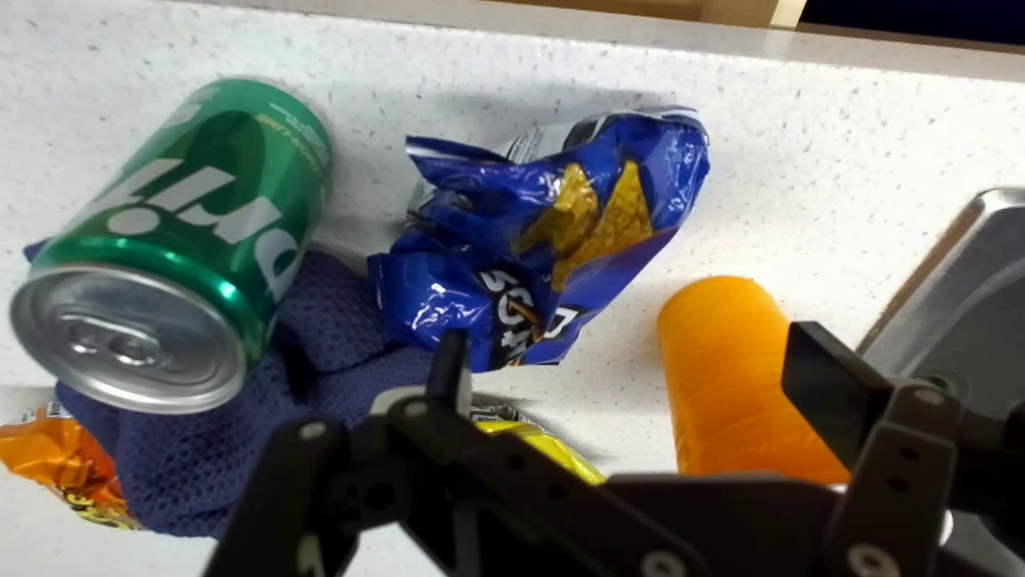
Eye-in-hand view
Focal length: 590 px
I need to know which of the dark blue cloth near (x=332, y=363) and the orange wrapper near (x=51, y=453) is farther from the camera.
The orange wrapper lies farther out.
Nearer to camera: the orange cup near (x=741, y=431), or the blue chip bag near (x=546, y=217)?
Closer: the blue chip bag
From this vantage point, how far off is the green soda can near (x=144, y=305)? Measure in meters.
The green soda can near (x=144, y=305) sits about 0.141 meters away.
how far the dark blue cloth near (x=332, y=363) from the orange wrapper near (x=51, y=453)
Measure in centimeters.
The distance is about 17.5 centimeters.
